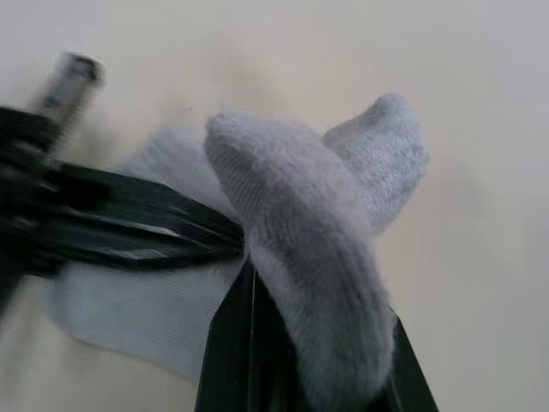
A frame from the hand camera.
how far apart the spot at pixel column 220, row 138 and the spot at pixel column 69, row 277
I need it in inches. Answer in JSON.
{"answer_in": 3.7}

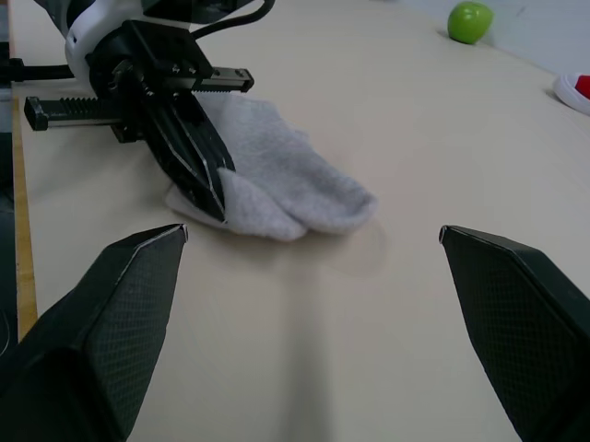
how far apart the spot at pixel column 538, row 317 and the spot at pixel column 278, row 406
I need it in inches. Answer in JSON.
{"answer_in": 4.0}

